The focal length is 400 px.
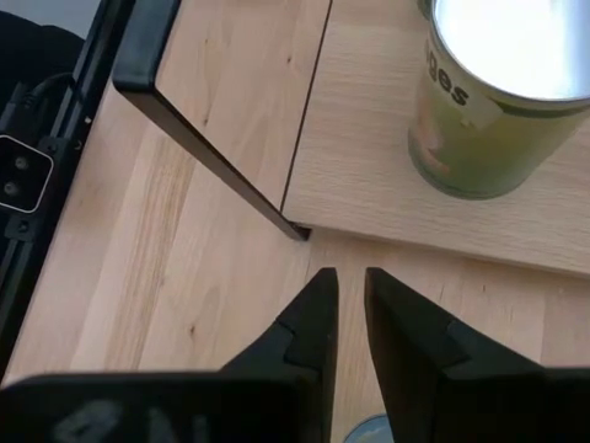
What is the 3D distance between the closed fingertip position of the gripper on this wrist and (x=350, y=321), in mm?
141

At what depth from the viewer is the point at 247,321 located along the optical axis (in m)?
0.255

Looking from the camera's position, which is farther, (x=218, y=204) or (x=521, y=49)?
(x=218, y=204)

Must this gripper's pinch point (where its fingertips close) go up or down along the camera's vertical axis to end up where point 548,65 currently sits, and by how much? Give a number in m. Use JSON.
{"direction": "up", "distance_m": 0.064}

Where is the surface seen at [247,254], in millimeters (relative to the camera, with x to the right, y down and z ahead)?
(-31, 22, 266)

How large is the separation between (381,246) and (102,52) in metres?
0.272

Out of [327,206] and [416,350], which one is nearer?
[416,350]

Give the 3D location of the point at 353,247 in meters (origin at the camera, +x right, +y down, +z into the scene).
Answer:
(0.038, 0.017, 0.252)

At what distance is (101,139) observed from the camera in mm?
315

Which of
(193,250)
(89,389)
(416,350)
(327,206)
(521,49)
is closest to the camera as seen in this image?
(89,389)

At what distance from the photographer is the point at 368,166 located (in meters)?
0.216

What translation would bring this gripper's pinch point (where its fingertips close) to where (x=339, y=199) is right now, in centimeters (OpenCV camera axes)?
(0.7, -3.0, 10.7)

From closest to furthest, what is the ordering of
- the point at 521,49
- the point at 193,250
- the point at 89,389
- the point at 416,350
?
the point at 89,389 → the point at 416,350 → the point at 521,49 → the point at 193,250

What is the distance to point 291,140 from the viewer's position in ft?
0.917

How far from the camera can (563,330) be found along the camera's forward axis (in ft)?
0.705

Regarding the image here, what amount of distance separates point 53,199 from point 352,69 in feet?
0.776

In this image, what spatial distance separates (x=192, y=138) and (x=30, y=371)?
0.265 m

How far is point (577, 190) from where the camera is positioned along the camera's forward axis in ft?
0.625

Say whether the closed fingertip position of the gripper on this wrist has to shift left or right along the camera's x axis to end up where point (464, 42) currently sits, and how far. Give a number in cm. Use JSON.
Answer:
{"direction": "right", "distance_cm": 3.3}

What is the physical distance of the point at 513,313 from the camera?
22.3 cm

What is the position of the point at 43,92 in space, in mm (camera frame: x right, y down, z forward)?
(-187, -96, 306)

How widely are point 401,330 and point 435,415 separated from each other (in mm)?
17

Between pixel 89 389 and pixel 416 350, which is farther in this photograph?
pixel 416 350

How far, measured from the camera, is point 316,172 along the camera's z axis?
221 mm

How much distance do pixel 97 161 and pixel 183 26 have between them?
128 millimetres

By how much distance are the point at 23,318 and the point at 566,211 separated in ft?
1.161

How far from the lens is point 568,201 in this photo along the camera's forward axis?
190mm
